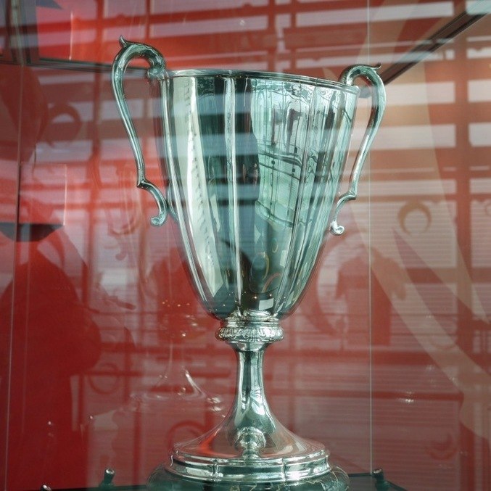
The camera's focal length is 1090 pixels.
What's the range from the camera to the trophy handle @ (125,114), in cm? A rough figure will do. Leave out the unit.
116

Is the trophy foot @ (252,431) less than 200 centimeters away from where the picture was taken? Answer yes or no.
yes

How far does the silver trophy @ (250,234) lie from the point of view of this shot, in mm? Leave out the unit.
1152

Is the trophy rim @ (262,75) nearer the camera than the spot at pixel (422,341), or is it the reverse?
trophy rim @ (262,75)

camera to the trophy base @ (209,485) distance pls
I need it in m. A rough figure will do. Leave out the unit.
1.09

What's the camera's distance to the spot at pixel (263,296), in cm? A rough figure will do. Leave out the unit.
117

